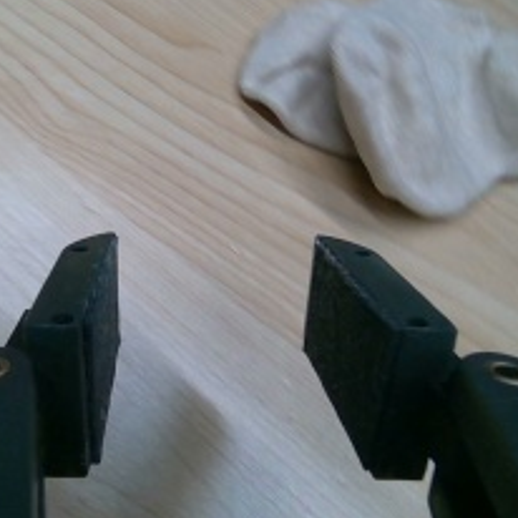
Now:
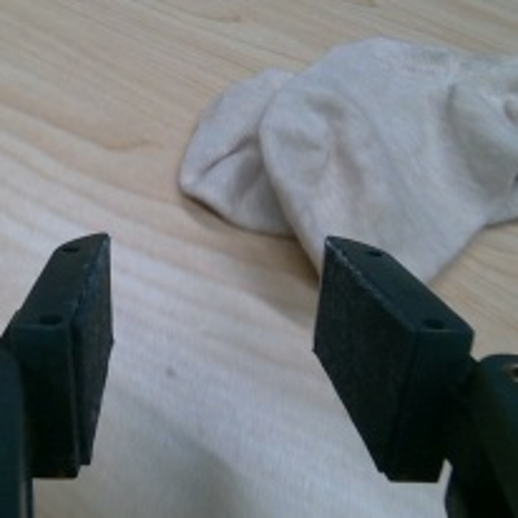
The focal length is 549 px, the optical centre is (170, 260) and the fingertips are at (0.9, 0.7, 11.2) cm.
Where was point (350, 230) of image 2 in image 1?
[398, 154]
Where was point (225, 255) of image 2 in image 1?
[279, 158]
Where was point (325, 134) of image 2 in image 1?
[383, 64]
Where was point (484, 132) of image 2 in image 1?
[515, 90]
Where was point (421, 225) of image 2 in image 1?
[456, 160]
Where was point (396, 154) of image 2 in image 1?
[437, 96]
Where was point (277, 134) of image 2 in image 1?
[349, 53]
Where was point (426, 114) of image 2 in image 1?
[461, 69]
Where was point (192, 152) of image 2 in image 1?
[254, 59]
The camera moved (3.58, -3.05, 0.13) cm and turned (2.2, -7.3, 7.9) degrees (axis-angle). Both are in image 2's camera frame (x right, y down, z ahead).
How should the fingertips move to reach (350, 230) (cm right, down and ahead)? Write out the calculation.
In image 1: (398, 154)
Lens distortion: small
With the camera's turn undone = (398, 154) rotated by (-2.2, 7.3, -7.9) degrees = (466, 133)
Parallax in x = 466 - 350 = 116 px
Pixels from centre = 466 - 170 = 296 px
Depth = (focal length · move right - pixels from centre · move ahead) / parallax = (549 · 3.58 - 296 · 0.13) / 116 = (1965.42 - 38.48) / 116 = 1926.94 / 116 = 16.6 cm
Right of the camera = (x - centre x) · depth / focal length = (350 - 170) · 16.6 / 549 = 5.4 cm
Down from the camera = (y - centre y) · depth / focal length = (230 - 260) · 16.6 / 549 = -0.9 cm
Offset = (right, down, depth) - fingertips = (5.4, -0.9, 16.6) - (0.9, 0.7, 11.2) = (4.5, -1.6, 5.4) cm
Between the fingers? no
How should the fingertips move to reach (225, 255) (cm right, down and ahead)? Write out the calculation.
In image 1: (279, 158)
Lens distortion: small
With the camera's turn undone = (279, 158) rotated by (-2.2, 7.3, -7.9) degrees = (338, 157)
Parallax in x = 338 - 225 = 113 px
Pixels from centre = 338 - 170 = 168 px
Depth = (focal length · move right - pixels from centre · move ahead) / parallax = (549 · 3.58 - 168 · 0.13) / 113 = (1965.42 - 21.84) / 113 = 1943.58 / 113 = 17.2 cm
Right of the camera = (x - centre x) · depth / focal length = (225 - 170) · 17.2 / 549 = 1.7 cm
Down from the camera = (y - centre y) · depth / focal length = (255 - 260) · 17.2 / 549 = -0.2 cm
Offset = (right, down, depth) - fingertips = (1.7, -0.2, 17.2) - (0.9, 0.7, 11.2) = (0.8, -0.9, 6.0) cm
Between the fingers? no
